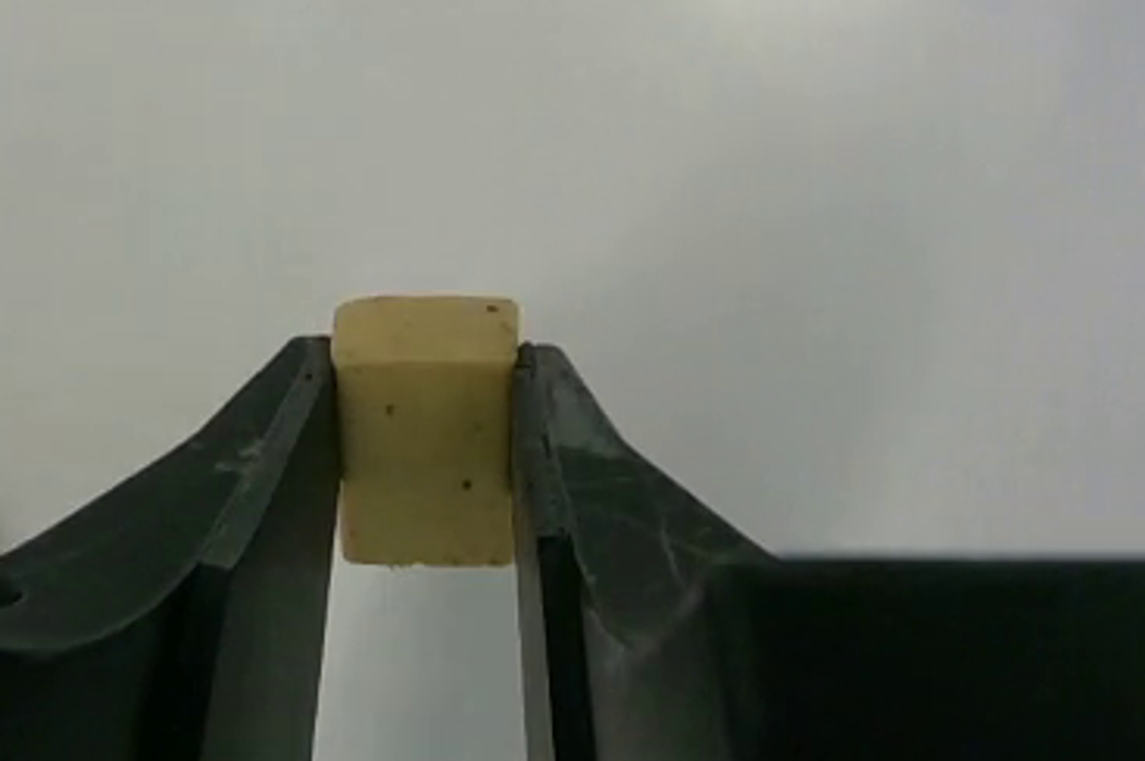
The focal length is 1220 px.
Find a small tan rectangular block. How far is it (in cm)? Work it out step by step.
Location: (425, 435)
Edges: (424, 297), (424, 566)
Size in the image = 566 − 297 = 269 px
Actual size ≈ 3.1 cm
Distance = focal length × actual size / size in the image = 1220 × 3.1 / 269 = 14.1 cm
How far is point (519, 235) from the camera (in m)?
0.277
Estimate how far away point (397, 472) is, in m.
0.136
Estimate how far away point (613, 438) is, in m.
0.108
